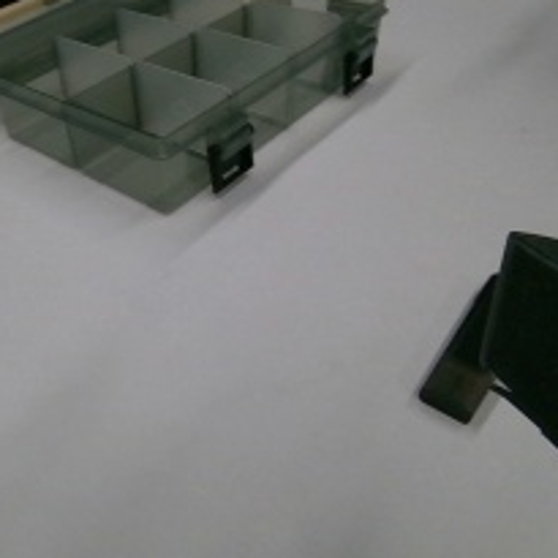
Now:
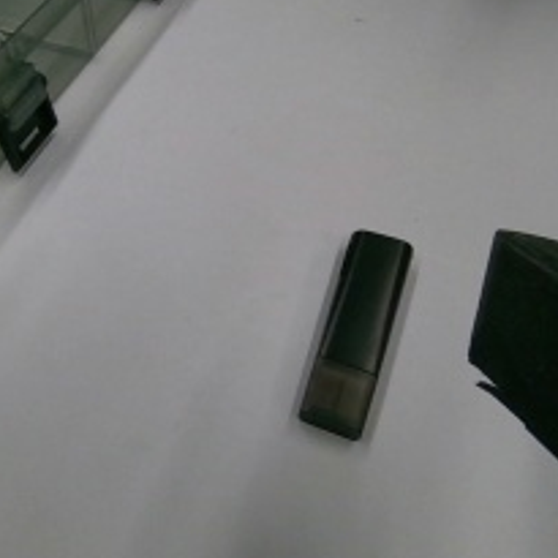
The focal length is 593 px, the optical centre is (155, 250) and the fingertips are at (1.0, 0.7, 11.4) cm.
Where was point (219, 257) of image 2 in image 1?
[368, 277]
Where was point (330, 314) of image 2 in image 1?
[460, 328]
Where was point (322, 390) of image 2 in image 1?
[443, 379]
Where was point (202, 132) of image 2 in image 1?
[370, 191]
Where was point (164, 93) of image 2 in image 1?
[342, 160]
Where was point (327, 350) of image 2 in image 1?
[452, 352]
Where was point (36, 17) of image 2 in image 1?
[249, 89]
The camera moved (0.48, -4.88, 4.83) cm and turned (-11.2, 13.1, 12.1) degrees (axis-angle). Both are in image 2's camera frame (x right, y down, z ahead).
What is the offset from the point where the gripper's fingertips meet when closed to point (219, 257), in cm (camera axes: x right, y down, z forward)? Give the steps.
Same point in image 1: (368, 277)
Lens distortion: small
Corrected for the turn = (368, 277) rotated by (11.2, -13.1, -12.1) degrees = (216, 133)
Shift in y = 133 - 257 = -124 px
Pixels from centre = 133 - 250 = -117 px
Depth = (focal length * move down - pixels from centre * move ahead) / shift = (593 * (-4.88) - (-117) * 4.83) / (-124) = (-2893.84 - (-565.11)) / (-124) = -2328.73 / (-124) = 18.8 cm
Right of the camera = (x - centre x) * depth / focal length = (219 - 155) * 18.8 / 593 = 2.0 cm
Down from the camera = (y - centre y) * depth / focal length = (257 - 250) * 18.8 / 593 = 0.2 cm
Offset = (right, down, depth) - fingertips = (2.0, 0.2, 18.8) - (1.0, 0.7, 11.4) = (1.0, -0.5, 7.4) cm
Would closing now pinch that exact spot? no
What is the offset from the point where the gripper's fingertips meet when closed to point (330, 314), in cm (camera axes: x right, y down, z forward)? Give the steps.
Same point in image 1: (460, 328)
Lens distortion: small
Corrected for the turn = (460, 328) rotated by (11.2, -13.1, -12.1) degrees = (302, 164)
Shift in y = 164 - 314 = -150 px
Pixels from centre = 164 - 250 = -86 px
Depth = (focal length * move down - pixels from centre * move ahead) / shift = (593 * (-4.88) - (-86) * 4.83) / (-150) = (-2893.84 - (-415.38)) / (-150) = -2478.46 / (-150) = 16.5 cm
Right of the camera = (x - centre x) * depth / focal length = (330 - 155) * 16.5 / 593 = 4.9 cm
Down from the camera = (y - centre y) * depth / focal length = (314 - 250) * 16.5 / 593 = 1.8 cm
Offset = (right, down, depth) - fingertips = (4.9, 1.8, 16.5) - (1.0, 0.7, 11.4) = (3.9, 1.1, 5.1) cm
Would closing now pinch that exact spot? no
